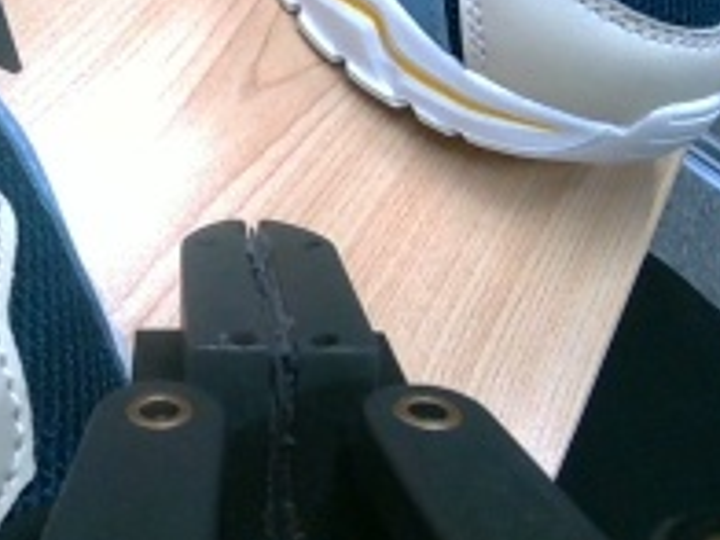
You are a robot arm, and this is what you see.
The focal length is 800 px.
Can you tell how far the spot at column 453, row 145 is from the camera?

The spot at column 453, row 145 sits about 20.6 centimetres away.

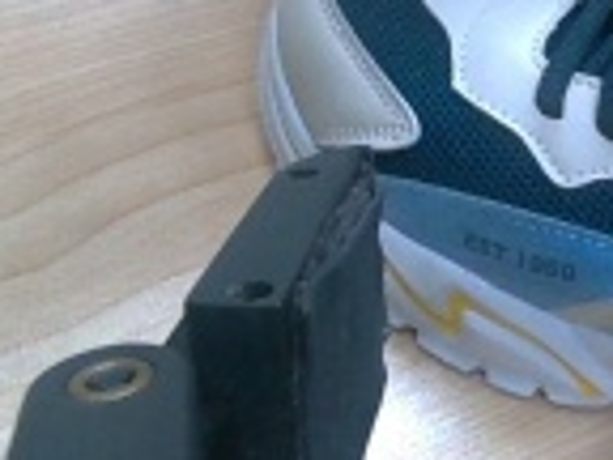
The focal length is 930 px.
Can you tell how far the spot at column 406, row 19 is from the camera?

The spot at column 406, row 19 sits about 20.3 centimetres away.

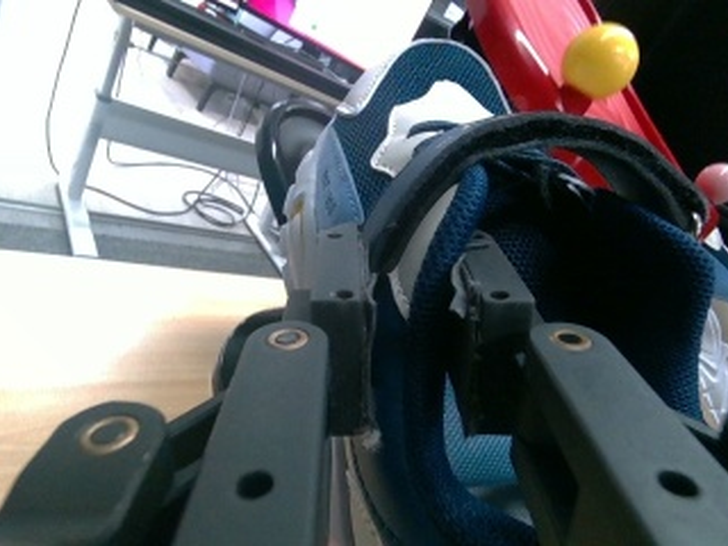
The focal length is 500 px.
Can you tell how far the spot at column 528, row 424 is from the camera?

The spot at column 528, row 424 sits about 7.8 centimetres away.

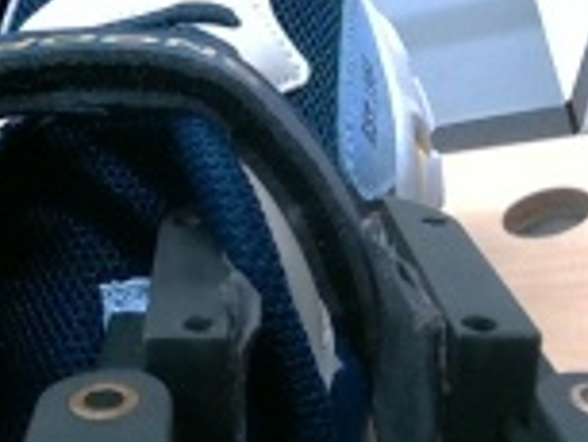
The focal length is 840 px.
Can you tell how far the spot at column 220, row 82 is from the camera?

The spot at column 220, row 82 sits about 9.3 centimetres away.

